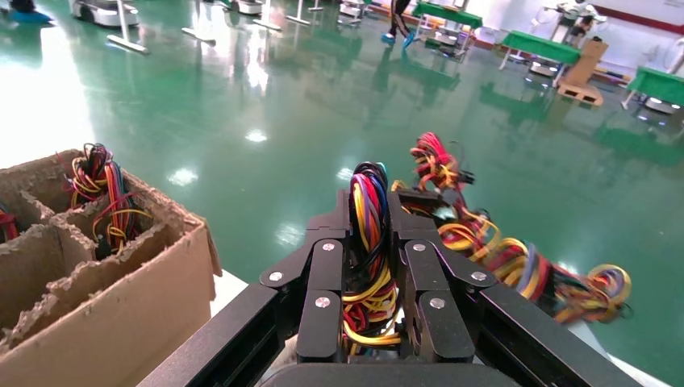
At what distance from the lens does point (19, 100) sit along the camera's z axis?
228.2 cm

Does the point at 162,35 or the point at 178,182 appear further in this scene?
the point at 162,35

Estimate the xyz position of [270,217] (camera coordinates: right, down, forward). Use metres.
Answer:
(-0.401, 0.107, 1.901)

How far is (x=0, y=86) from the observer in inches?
93.04

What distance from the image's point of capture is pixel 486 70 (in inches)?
210.12

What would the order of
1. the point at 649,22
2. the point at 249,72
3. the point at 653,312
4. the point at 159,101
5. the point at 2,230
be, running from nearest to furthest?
the point at 2,230, the point at 653,312, the point at 159,101, the point at 249,72, the point at 649,22

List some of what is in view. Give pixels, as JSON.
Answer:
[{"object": "coloured wires", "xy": [369, 235]}]

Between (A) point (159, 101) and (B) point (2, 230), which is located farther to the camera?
(A) point (159, 101)

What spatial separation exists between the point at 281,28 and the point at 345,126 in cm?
293.6

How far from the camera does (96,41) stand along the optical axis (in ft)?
10.917

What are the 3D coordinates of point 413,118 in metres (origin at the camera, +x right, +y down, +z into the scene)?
(0.655, -0.754, 3.372)

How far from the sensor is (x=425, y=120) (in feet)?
11.222

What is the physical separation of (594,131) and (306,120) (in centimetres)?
343.2

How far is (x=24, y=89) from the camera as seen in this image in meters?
2.402

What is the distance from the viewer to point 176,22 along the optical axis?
4.283 m

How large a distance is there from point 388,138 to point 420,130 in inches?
17.69

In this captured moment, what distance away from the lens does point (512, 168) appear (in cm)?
303.7

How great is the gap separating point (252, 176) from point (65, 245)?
1.744 m
